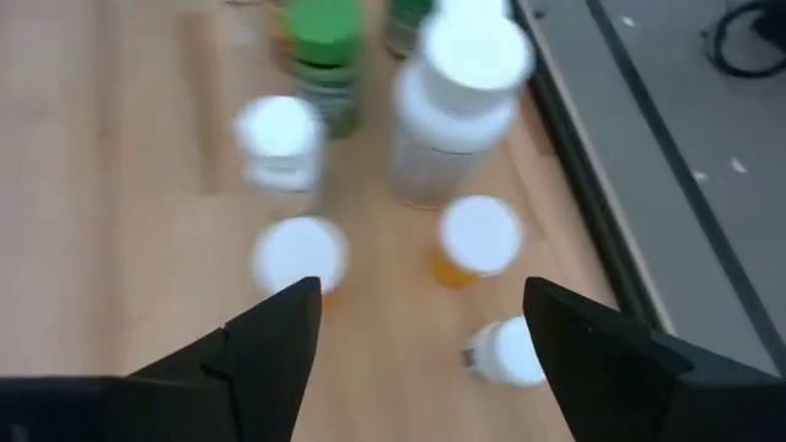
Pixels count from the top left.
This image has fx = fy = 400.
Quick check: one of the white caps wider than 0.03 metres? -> Yes
